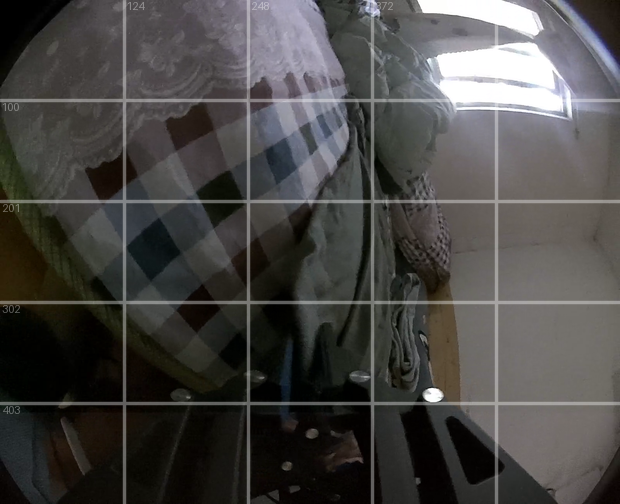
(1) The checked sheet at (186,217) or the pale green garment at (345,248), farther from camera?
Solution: The pale green garment
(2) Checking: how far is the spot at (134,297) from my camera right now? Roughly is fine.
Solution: 104 millimeters
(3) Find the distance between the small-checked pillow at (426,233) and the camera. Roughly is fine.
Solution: 1126 millimeters
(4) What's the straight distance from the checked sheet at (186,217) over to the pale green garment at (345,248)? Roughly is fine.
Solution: 148 millimeters
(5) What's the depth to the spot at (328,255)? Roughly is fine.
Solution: 198 millimeters
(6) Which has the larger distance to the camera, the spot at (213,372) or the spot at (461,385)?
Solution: The spot at (461,385)
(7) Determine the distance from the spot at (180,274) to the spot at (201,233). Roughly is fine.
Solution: 26 millimeters
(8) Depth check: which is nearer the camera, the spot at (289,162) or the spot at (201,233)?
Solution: The spot at (201,233)
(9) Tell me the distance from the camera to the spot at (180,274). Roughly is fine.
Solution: 122 millimeters
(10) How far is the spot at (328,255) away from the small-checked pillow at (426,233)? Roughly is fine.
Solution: 1130 millimeters
